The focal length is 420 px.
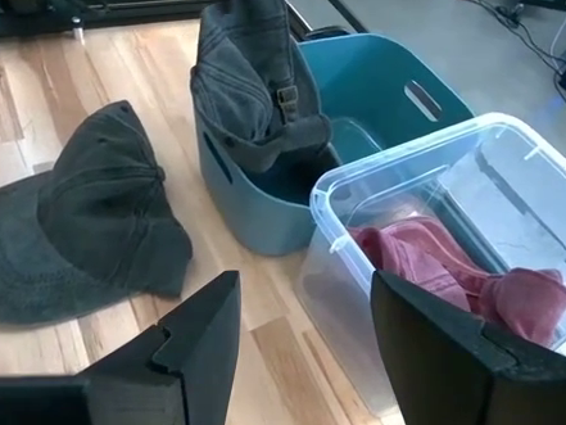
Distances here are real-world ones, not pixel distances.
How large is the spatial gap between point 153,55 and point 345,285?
0.437m

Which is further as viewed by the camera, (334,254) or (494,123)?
(494,123)

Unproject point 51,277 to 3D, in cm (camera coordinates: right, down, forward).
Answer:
(-19.2, 5.4, 33.9)

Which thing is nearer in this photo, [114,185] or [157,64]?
[114,185]

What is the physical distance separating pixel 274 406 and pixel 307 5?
2.490 meters

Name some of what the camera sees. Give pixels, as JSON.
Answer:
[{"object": "hat", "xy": [256, 72]}]

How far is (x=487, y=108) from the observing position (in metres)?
2.223

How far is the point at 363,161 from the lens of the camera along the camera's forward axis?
1.053 feet

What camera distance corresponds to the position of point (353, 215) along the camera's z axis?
1.200ft

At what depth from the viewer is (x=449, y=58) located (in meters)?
2.437

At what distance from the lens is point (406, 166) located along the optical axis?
35.2 cm

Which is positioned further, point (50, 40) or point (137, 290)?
point (50, 40)

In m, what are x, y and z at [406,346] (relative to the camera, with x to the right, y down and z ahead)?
(0.025, 0.027, 0.084)

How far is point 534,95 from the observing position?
94.67 inches

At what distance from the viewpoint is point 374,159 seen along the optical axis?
0.324 metres

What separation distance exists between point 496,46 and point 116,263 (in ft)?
9.659

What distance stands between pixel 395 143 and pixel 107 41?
41.5 centimetres

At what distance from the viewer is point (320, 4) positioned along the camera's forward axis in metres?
2.468
